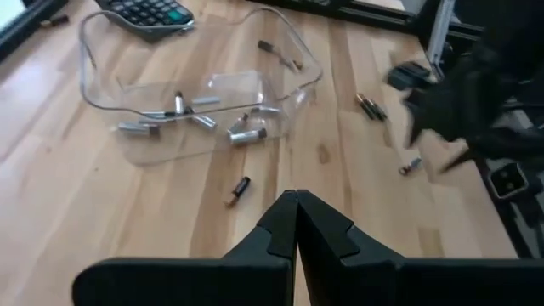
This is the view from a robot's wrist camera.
gripper advance to level with the loose battery at (238,189) (cm)	20
TCP lateral offset to the loose battery at (238,189) (cm; use signs: + is right)	-5
